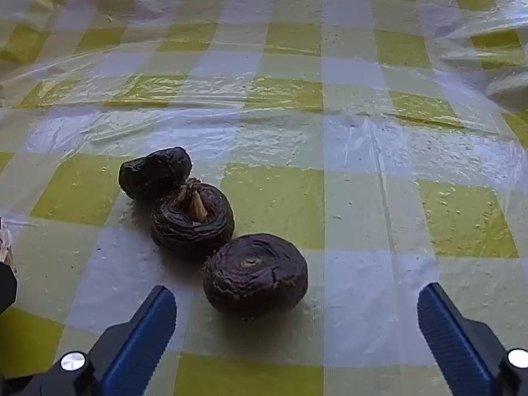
The dark fruit near x=258, y=274 — how wide is it in reality?
Answer: 4.0 centimetres
Who's closer to the camera, the dark fruit near x=258, y=274 or the yellow checked cloth near x=398, y=96?
Answer: The dark fruit
Using depth, how far is the dark fruit near x=258, y=274 from the yellow checked cloth near x=398, y=96?
Answer: 21.3 centimetres
